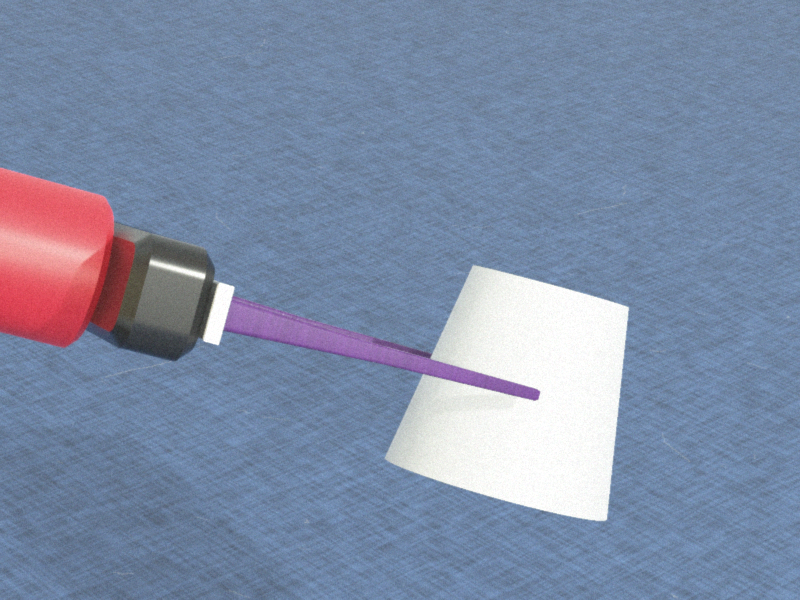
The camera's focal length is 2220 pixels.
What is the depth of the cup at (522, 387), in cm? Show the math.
True span: about 8.0 cm
Edges: (493, 496), (551, 285)
Span in pixels = sqrt((551 - 493)^2 + (496 - 285)^2) = 219 px
Distance = focal length * true span / span in pixels = 2220 * 8.0 / 219 = 81.1 cm
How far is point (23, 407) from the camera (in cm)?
114.8
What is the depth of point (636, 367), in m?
1.222
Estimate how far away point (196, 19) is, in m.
1.741
